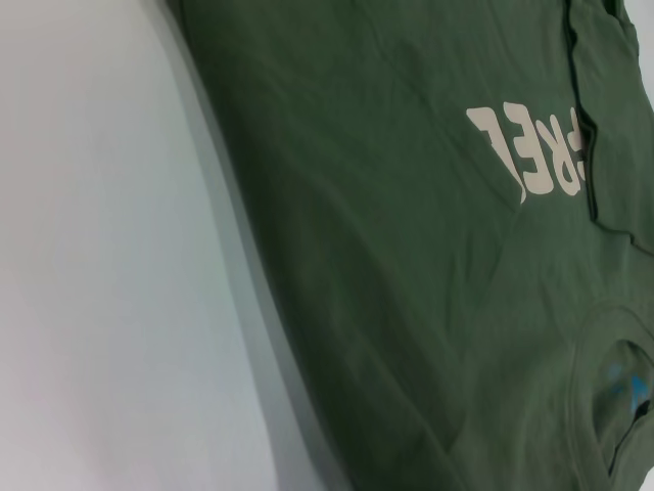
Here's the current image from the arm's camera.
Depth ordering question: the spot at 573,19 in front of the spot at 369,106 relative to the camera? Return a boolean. False
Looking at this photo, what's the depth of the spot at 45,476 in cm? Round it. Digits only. 14
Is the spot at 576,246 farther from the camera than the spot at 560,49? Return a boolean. False
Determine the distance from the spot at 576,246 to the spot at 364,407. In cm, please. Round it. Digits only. 22
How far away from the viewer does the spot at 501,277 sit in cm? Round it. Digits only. 29
